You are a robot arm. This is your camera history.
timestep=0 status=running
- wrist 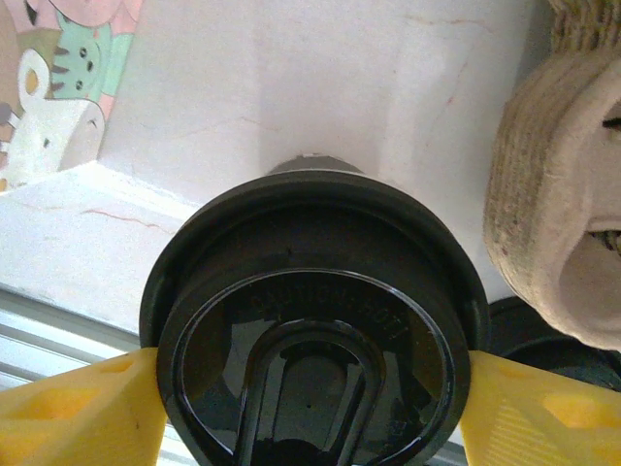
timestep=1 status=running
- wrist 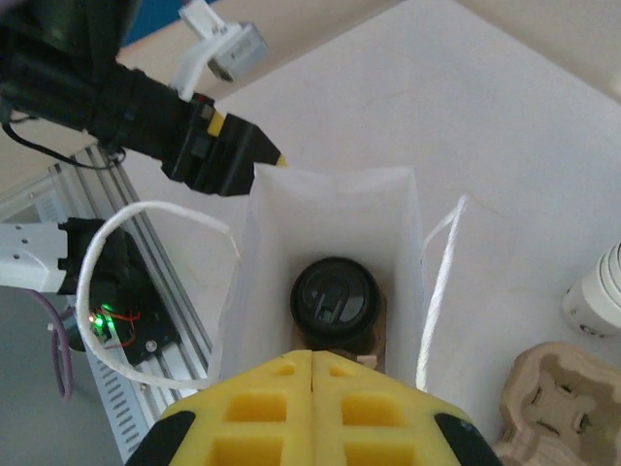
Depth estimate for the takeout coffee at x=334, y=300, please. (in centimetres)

37.3

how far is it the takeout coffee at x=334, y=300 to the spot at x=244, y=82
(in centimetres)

50.7

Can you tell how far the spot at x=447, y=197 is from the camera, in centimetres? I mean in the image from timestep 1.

54.7

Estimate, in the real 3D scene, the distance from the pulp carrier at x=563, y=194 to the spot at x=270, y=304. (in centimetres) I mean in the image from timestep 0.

9.8

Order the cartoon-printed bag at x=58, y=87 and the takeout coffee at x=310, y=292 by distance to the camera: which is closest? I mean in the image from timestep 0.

takeout coffee

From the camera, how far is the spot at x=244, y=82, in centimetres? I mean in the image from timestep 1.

71.3

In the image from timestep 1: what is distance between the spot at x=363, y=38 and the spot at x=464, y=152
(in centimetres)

32.0

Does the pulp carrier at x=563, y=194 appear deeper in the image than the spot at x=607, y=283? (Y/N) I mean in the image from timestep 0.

N

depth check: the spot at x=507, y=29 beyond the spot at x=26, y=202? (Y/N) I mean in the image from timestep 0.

N

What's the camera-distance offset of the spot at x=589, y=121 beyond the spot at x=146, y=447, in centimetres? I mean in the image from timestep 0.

3.0

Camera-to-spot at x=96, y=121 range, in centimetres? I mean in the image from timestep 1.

25.8

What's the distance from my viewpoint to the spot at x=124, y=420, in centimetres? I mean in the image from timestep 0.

7.0

